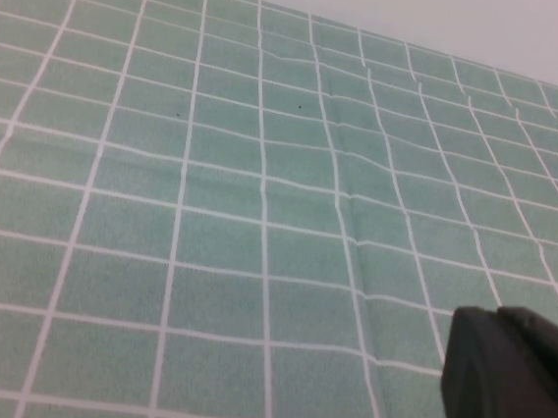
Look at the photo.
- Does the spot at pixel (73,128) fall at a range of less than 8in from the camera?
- No
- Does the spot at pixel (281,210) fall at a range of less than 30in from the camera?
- Yes
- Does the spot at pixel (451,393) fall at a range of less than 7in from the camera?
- Yes
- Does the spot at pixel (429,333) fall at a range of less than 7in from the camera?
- No
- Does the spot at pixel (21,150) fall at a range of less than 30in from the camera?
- Yes
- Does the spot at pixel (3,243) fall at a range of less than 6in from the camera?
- No
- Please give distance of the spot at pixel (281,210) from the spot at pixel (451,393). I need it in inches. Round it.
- Approximately 11in
